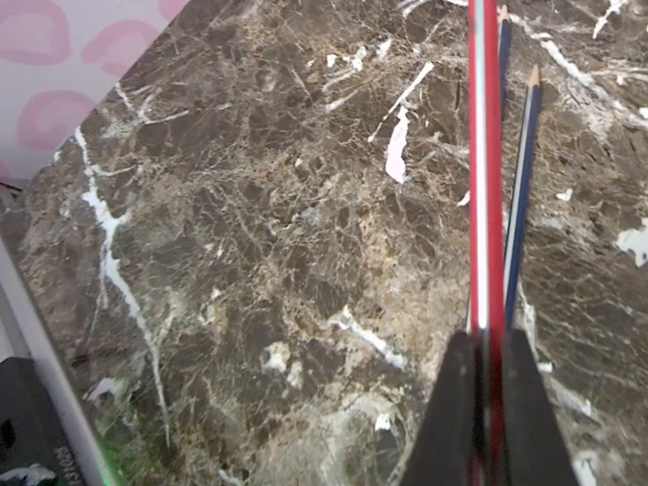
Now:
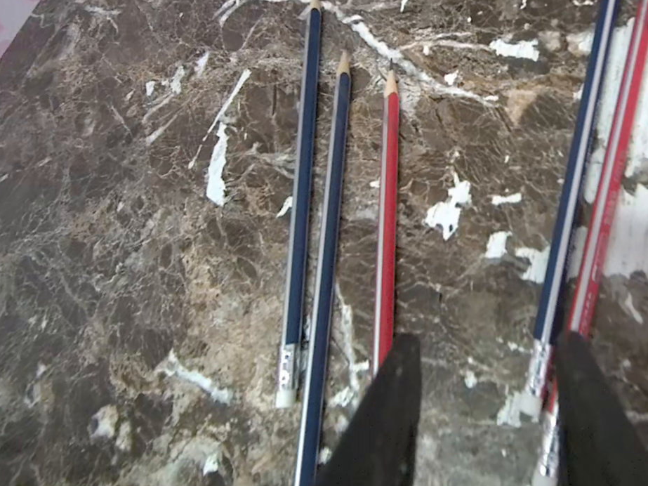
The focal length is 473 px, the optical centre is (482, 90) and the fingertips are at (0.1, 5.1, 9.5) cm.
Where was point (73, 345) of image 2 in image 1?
[247, 279]
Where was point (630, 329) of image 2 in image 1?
out of view
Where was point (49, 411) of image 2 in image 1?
[222, 333]
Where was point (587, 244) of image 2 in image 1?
out of view
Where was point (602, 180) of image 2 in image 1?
out of view
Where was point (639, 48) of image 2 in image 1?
out of view
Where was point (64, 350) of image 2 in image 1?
[239, 281]
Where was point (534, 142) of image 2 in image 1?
out of view
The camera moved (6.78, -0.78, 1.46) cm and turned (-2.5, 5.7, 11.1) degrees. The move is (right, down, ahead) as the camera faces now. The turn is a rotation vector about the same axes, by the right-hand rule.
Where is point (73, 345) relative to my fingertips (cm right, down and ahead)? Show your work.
Match in image 1: (247, 279)
Lens distortion: small
Without the rotation = (247, 279) rotated by (2.5, -5.7, -11.1) degrees = (232, 312)
Disparity in x = 232 − 73 = 159 px
Pixels from centre = 232 − 482 = -250 px
Depth = (focal length × move right − pixels from centre × move ahead) / disparity = (473 × 6.78 − (-250) × 1.46) / 159 = (3206.94 − (-365)) / 159 = 3571.94 / 159 = 22.5 cm
Right of the camera ≈ -19.6 cm
Down from the camera ≈ 11.4 cm
Offset = (right, down, depth) − fingertips = (-19.6, 11.4, 22.5) − (0.1, 5.1, 9.5) = (-19.7, 6.3, 13.0) cm
Would the fingertips close on that exact spot? no
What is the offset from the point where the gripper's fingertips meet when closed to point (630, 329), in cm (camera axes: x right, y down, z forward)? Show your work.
Match in image 1: out of view, so can't triangulate
Depth by eye ≈ 14.8 cm
Right of the camera ≈ 4.6 cm
Down from the camera ≈ 7.0 cm
Offset = (right, down, depth) − fingertips = (4.6, 7.0, 14.8) − (0.1, 5.1, 9.5) = (4.5, 1.9, 5.3) cm
Would the fingertips close on that exact spot? no
